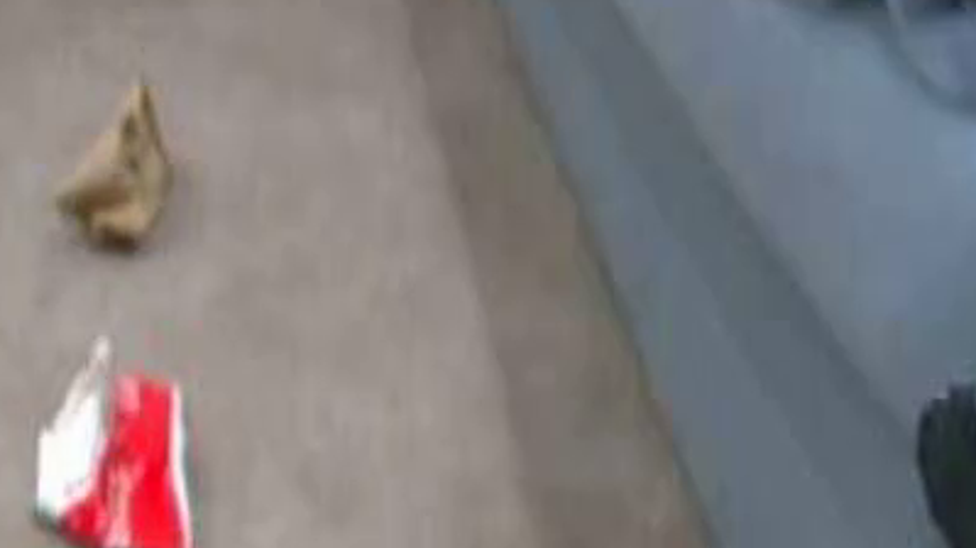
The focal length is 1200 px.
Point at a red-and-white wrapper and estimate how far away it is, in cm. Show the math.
Location: (113, 458)
Opposite edges: (37, 451), (184, 451)
Size in the image = 184 - 37 = 147 px
Real size ~ 10.1 cm
Distance = focal length * real size / size in the image = 1200 * 10.1 / 147 = 82.4 cm
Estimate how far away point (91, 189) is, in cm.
104.0
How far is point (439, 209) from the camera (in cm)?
115.2
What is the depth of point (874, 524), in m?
0.561
